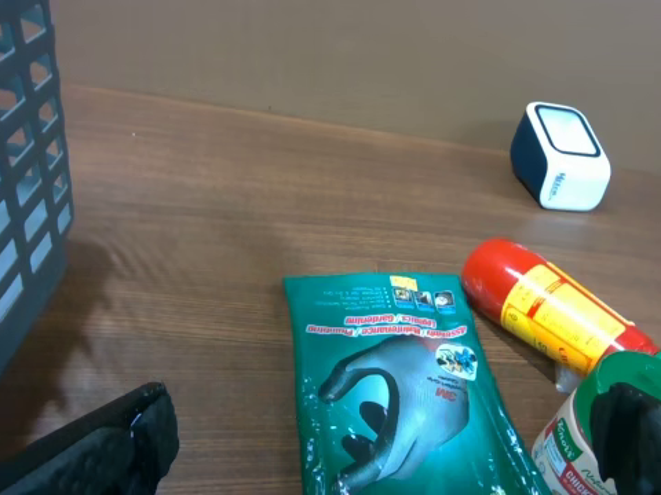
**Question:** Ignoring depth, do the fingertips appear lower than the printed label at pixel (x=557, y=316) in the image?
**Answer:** Yes.

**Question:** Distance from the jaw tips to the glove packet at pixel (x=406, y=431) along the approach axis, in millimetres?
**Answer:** 106 millimetres.

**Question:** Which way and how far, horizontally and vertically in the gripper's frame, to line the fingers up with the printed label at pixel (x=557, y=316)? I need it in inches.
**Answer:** Right 4.3 inches, then down 3.9 inches.

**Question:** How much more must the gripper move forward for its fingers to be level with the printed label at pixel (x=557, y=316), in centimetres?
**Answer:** 17.5 centimetres.

